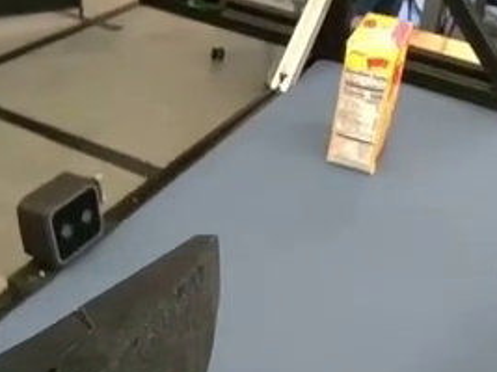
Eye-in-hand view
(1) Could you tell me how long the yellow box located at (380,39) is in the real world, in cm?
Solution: 13.3cm
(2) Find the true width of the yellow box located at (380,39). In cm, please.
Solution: 4.9cm
